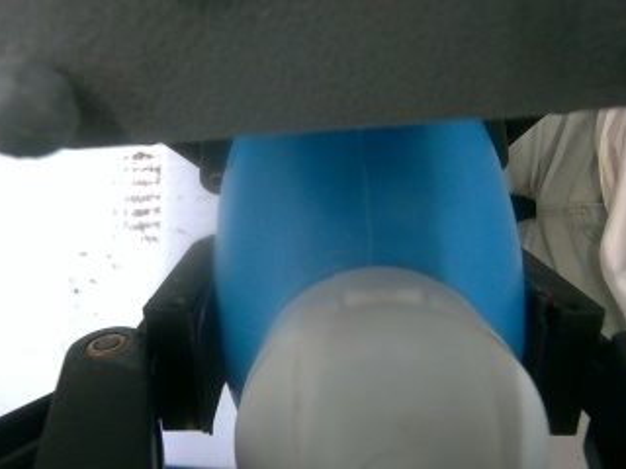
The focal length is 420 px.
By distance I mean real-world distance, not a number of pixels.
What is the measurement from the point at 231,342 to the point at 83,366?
24 millimetres

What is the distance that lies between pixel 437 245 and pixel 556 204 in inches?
16.04

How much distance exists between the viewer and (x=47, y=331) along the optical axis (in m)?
0.352

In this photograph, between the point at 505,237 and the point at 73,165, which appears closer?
the point at 505,237

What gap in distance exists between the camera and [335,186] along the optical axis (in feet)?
0.231

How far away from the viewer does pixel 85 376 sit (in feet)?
0.199

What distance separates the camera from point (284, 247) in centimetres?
7.0

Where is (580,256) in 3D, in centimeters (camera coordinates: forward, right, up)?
(39.4, 24.8, -2.1)

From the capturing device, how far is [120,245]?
0.342m

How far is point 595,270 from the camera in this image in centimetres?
38.2

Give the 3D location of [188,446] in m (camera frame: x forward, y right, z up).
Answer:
(0.353, -0.104, -0.178)

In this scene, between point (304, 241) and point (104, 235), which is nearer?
point (304, 241)

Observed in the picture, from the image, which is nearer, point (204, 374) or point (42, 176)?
point (204, 374)

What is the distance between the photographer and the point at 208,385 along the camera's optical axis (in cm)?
7.6

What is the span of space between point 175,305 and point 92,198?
313 mm

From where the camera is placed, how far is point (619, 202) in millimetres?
342

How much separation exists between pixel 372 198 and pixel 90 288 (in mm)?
341
